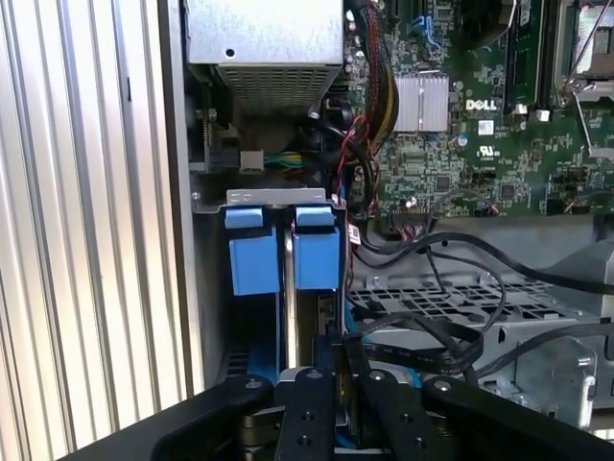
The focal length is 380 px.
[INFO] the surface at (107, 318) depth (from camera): 33.0 cm
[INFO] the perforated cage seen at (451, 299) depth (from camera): 29.6 cm
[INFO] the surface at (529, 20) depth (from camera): 27.8 cm
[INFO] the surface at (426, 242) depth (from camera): 30.6 cm
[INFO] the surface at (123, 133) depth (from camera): 30.8 cm
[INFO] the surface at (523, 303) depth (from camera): 28.4 cm
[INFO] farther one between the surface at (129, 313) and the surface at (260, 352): the surface at (129, 313)
